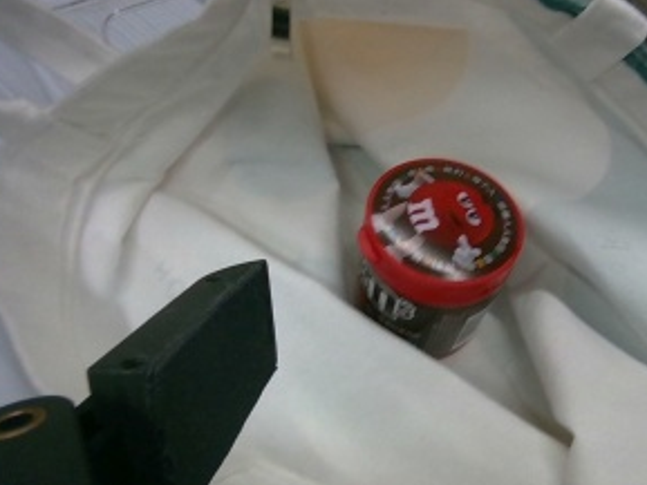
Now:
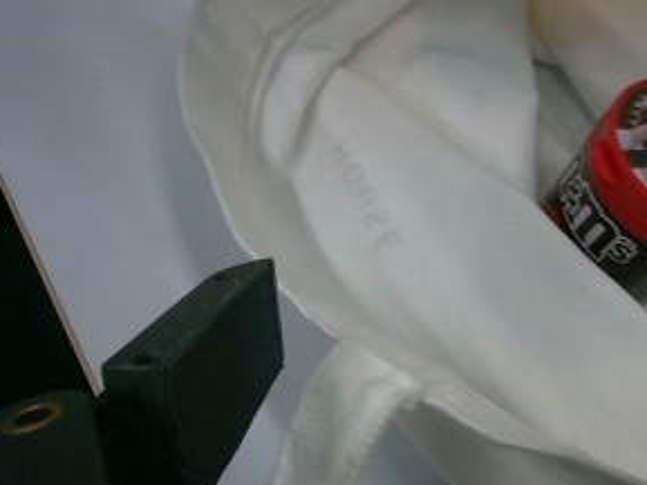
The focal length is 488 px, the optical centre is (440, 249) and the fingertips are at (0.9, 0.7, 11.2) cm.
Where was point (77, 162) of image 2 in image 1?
out of view
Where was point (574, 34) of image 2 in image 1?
[365, 123]
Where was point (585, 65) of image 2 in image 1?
[378, 148]
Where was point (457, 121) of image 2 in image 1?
[266, 221]
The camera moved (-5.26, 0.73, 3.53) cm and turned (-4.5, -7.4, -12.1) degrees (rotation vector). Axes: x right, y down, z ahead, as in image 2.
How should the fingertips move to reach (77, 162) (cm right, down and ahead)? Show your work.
In image 1: out of view, so can't triangulate
Estimated depth ≈ 19.0 cm
Right of the camera ≈ -14.3 cm
Down from the camera ≈ -3.5 cm
From the fingertips = (right, down, depth) − fingertips = (-14.3, -3.5, 19.0) − (0.9, 0.7, 11.2) = (-15.2, -4.2, 7.8) cm
Between the fingers? no
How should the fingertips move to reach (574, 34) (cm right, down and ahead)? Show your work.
In image 1: (365, 123)
Lens distortion: small
Corrected for the turn = (365, 123) rotated by (4.5, 7.4, 12.1) degrees = (460, 76)
Parallax in x = 460 − 574 = -114 px
Pixels from centre = 460 − 440 = 20 px
Depth = (focal length × move right − pixels from centre × move ahead) / parallax = (488 × (-5.26) − 20 × 3.53) / (-114) = (-2566.88 − 70.6) / (-114) = -2637.48 / (-114) = 23.1 cm
Right of the camera = (x − centre x) × depth / focal length = (574 − 440) × 23.1 / 488 = 6.3 cm
Down from the camera = (y − centre y) × depth / focal length = (34 − 249) × 23.1 / 488 = -10.2 cm
From the fingertips = (right, down, depth) − fingertips = (6.3, -10.2, 23.1) − (0.9, 0.7, 11.2) = (5.4, -10.9, 11.9) cm
Between the fingers? no
